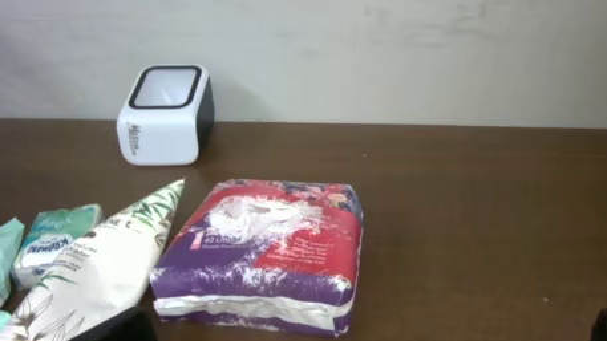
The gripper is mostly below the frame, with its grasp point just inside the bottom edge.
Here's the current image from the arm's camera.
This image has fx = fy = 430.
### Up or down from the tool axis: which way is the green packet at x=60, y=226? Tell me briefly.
Shift down.

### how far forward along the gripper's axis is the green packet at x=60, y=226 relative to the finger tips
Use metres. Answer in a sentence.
Only counting the approach direction, the green packet at x=60, y=226 is forward of the fingertip plane by 0.232 metres.

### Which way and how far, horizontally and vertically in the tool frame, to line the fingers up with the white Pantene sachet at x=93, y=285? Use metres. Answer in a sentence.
It's 0.187 metres left and 0.119 metres down in the gripper's frame.

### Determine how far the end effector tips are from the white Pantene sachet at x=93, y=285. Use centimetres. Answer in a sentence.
Distance from the claw tips to the white Pantene sachet at x=93, y=285 is estimated at 27.3 centimetres.

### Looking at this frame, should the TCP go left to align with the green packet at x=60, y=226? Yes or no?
yes

